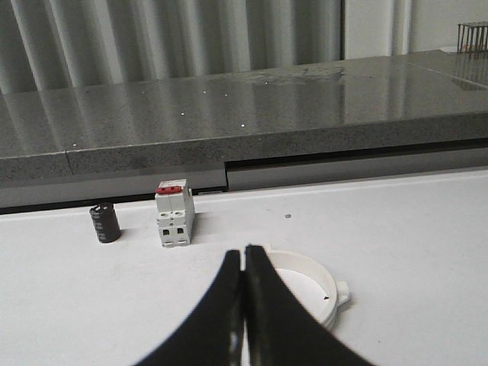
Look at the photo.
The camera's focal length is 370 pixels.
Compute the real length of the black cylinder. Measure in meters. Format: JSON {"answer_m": 0.053}
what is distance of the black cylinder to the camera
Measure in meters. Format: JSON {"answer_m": 0.489}
